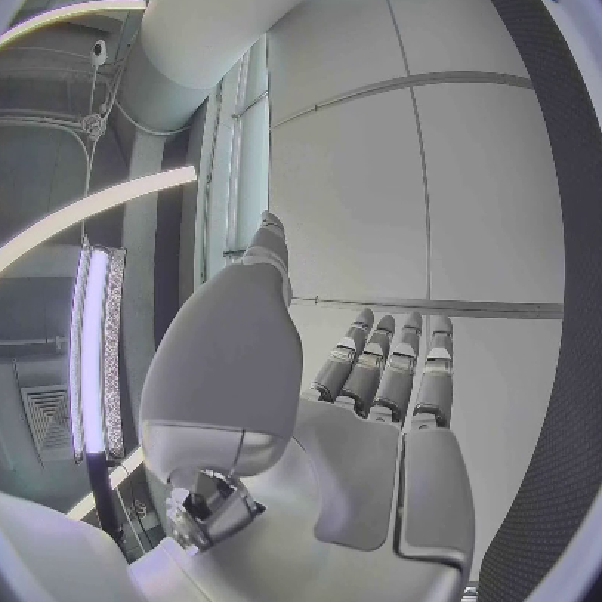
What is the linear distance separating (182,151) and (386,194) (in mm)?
1924

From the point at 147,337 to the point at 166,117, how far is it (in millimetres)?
1600

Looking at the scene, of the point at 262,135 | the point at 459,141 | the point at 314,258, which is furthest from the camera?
the point at 262,135

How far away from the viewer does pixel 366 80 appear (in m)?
0.706

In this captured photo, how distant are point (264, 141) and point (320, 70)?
72.3 cm

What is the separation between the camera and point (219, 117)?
1470 mm

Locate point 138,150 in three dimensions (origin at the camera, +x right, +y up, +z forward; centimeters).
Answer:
(-149.5, 109.0, 127.6)

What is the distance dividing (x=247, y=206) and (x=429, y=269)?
4.738ft

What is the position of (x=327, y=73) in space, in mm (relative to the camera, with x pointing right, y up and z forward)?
(153, 973, 806)

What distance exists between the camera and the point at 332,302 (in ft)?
3.126

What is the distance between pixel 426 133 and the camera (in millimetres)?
617

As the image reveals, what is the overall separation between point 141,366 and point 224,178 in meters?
1.611

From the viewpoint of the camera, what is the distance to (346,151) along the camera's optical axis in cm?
82.9

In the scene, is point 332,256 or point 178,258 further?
point 178,258

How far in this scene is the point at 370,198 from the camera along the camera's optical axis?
2.621 feet

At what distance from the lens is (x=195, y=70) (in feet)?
2.966

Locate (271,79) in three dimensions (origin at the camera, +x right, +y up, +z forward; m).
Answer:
(-0.190, 1.184, 1.020)

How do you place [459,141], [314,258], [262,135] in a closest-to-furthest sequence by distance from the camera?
1. [459,141]
2. [314,258]
3. [262,135]

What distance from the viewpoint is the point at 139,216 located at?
1.422m

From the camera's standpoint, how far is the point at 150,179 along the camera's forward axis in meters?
0.953

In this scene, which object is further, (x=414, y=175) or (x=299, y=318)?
(x=299, y=318)

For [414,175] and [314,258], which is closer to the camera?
[414,175]

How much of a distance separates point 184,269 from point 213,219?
46.4 centimetres
